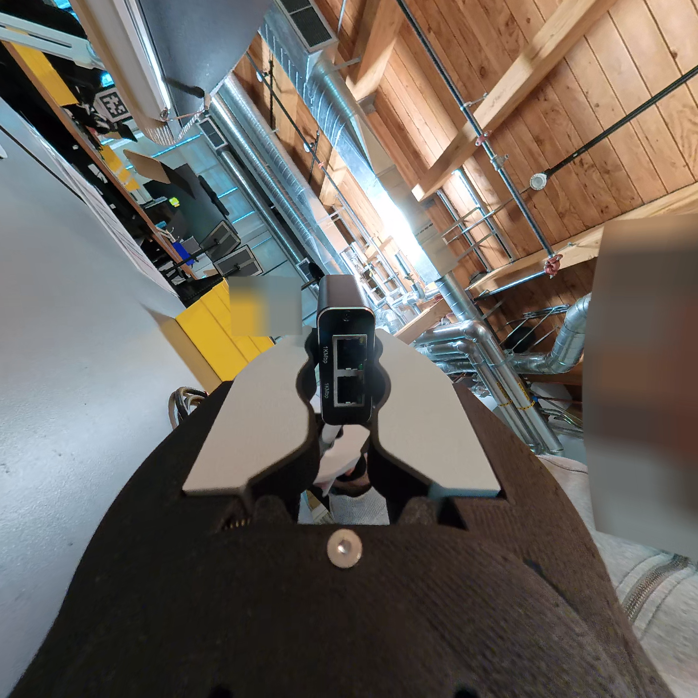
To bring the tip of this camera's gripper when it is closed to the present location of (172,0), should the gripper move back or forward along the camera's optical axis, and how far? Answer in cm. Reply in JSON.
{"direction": "forward", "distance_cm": 10.2}

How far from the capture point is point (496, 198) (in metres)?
2.870

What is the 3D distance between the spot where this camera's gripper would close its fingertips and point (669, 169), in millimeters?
2860

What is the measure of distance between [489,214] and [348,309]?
3.354 m

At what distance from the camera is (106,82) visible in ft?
8.349

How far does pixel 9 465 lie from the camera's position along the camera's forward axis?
0.087 m

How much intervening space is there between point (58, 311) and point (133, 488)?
17.3 centimetres

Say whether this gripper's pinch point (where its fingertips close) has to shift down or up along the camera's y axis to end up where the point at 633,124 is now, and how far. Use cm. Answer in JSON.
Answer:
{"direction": "up", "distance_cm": 140.5}

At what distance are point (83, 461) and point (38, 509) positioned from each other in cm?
2.9

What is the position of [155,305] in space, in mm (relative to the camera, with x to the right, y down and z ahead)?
(-275, -62, 416)

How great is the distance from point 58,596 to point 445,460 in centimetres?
10.4

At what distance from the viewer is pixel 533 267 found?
8.380 ft

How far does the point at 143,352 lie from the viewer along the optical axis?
0.810 ft

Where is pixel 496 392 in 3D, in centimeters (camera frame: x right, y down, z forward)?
(153.7, 45.5, 304.5)

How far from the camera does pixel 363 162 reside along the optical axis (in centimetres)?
278.0

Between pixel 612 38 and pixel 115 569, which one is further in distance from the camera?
pixel 612 38

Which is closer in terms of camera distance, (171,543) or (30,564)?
(171,543)

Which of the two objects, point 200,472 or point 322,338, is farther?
point 322,338

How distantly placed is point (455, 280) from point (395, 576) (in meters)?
3.239

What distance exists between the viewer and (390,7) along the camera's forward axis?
2.358m

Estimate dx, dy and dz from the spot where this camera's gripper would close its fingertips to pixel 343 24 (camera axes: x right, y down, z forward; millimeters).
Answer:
(-54, -3378, 2909)

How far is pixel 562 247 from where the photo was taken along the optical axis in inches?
95.62

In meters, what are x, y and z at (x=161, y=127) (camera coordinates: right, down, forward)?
(-0.205, -0.242, 0.321)

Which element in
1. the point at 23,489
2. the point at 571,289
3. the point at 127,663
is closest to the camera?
the point at 127,663

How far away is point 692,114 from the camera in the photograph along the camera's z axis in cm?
164.8

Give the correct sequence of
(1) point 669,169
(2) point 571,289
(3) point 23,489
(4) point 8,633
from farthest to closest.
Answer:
(2) point 571,289 > (1) point 669,169 > (3) point 23,489 > (4) point 8,633

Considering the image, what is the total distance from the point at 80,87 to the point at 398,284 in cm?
393.5
